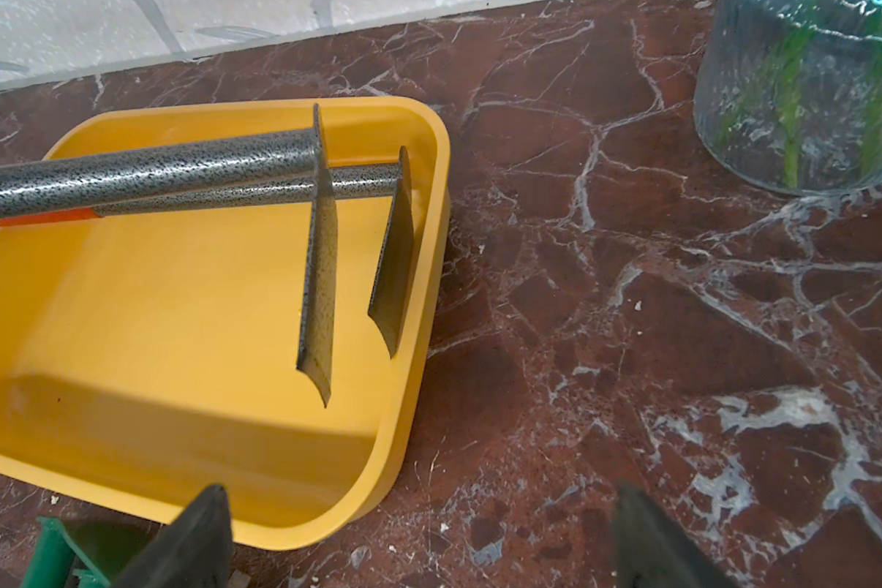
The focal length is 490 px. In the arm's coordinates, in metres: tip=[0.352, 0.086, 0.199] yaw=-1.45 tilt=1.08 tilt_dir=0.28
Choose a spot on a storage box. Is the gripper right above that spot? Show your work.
Storage box: pixel (156, 376)
Spot straight below the gripper: (527, 556)
Error right in the picture ~ -0.254 m
Error up in the picture ~ 0.102 m
Picture right, in the arm's axes = (cos(yaw), sin(yaw)) = (cos(-1.45), sin(-1.45)) = (0.121, -0.993)
Picture up, in the arm's axes = (-sin(yaw), cos(yaw)) = (0.993, 0.121)
Move = error right * picture right + error up * picture up = -0.254 * (0.121, -0.993) + 0.102 * (0.993, 0.121) = (0.071, 0.265) m
Target = tip + move = (0.352, 0.086) + (0.071, 0.265) = (0.423, 0.351) m
Length of the move = sqrt(0.071**2 + 0.265**2) = 0.274 m
Lined up (within 0.02 m)? 0.274 >= 0.02, so no
